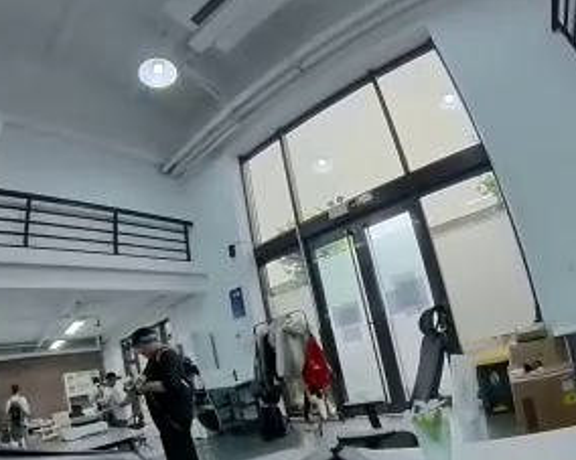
the spot at (x=540, y=339) depth from viewpoint - 187 centimetres.
distance the spot at (x=540, y=339) to the spot at (x=167, y=108) - 631 centimetres.
the spot at (x=506, y=128) depth (from camera) - 255 centimetres.
